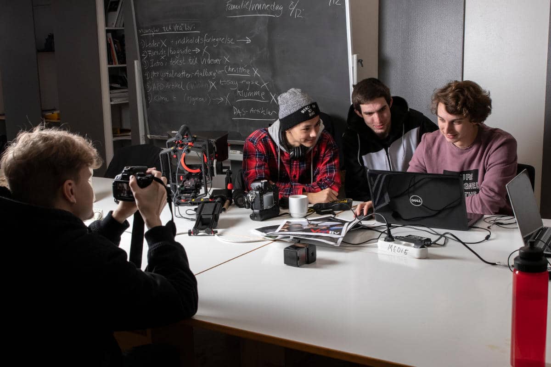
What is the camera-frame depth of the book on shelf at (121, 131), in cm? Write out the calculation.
Edges: (112, 132), (131, 132)
Real span across the view ≈ 18.6 cm
Span in pixels = 131 - 112 = 19 px
Focal length ≈ 530 px
Depth = focal length · real span / span in pixels = 530 · 18.6 / 19 = 518.8 cm
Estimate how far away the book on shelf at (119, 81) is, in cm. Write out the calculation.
Edges: (109, 82), (127, 82)
Real span across the view ≈ 18.2 cm
Span in pixels = 127 - 109 = 18 px
Depth = focal length · real span / span in pixels = 530 · 18.2 / 18 = 535.9 cm
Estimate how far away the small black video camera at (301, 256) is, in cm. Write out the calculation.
Edges: (283, 254), (316, 254)
Real span across the view ≈ 11.0 cm
Span in pixels = 316 - 283 = 33 px
Depth = focal length · real span / span in pixels = 530 · 11.0 / 33 = 176.7 cm
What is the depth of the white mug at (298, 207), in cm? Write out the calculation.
Edges: (298, 194), (298, 218)
Real span across the view ≈ 10.6 cm
Span in pixels = 218 - 194 = 24 px
Depth = focal length · real span / span in pixels = 530 · 10.6 / 24 = 234.1 cm
